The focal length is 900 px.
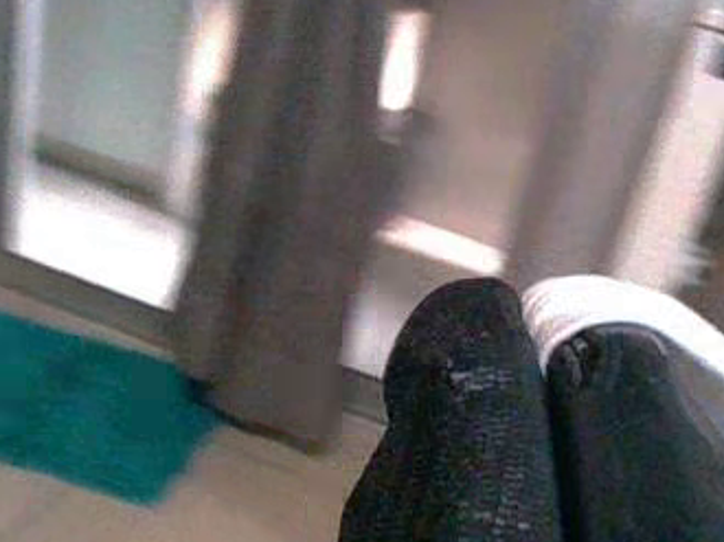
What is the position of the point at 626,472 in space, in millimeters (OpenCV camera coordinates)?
(19, 15, 64)

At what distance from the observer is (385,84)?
3.632ft

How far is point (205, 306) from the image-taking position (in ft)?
4.21

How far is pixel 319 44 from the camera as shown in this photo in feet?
3.64

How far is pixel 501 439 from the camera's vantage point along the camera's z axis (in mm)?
66

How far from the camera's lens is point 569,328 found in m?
0.09

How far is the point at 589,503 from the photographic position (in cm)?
6.3

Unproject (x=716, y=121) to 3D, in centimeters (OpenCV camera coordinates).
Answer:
(32.9, -13.8, 80.1)

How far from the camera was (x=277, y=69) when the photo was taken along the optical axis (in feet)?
3.71

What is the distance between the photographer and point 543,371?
3.09 inches

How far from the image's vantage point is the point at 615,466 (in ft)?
0.21
